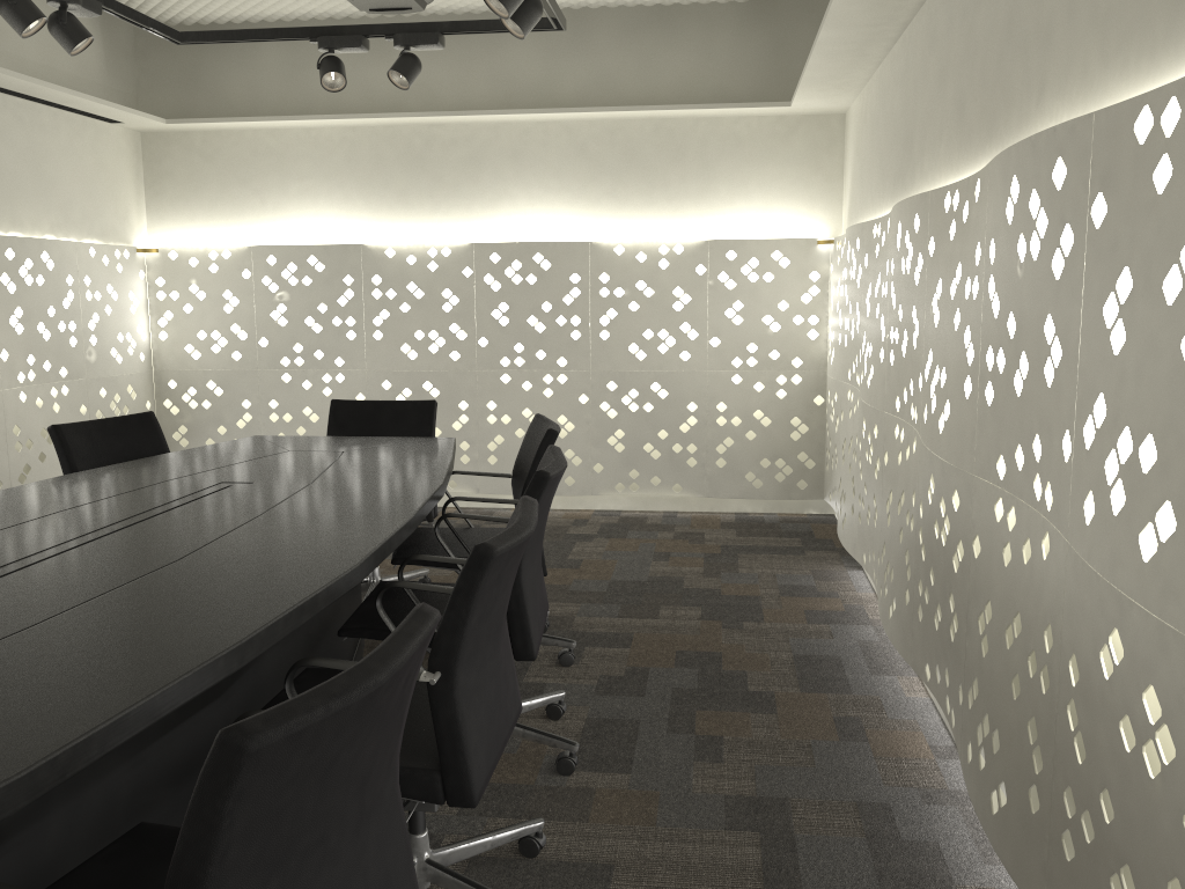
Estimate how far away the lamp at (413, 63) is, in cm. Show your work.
Endpoints: (439, 32), (394, 85)
Actual size ≈ 24.9 cm
Size in the image = √((439 − 394)² + (85 − 32)²) = 70 px
Focal length ≈ 1030 px
Depth = focal length × actual size / size in the image = 1030 × 24.9 / 70 = 366.4 cm
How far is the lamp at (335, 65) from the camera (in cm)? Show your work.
Endpoints: (338, 35), (338, 92)
Actual size ≈ 20.4 cm
Size in the image = 92 − 35 = 57 px
Depth = focal length × actual size / size in the image = 1030 × 20.4 / 57 = 368.6 cm
